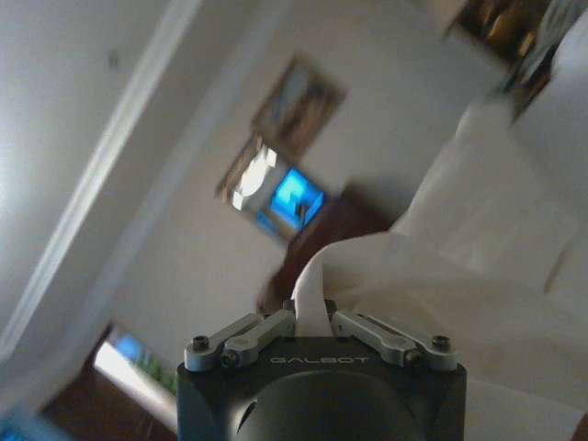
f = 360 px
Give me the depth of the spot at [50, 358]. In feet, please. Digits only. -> 13.8
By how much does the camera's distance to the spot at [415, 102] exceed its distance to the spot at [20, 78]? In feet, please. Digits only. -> 4.2
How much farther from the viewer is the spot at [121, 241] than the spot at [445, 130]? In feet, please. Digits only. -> 2.6
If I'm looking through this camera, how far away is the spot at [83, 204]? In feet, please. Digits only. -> 9.4
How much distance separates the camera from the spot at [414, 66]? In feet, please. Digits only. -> 9.9
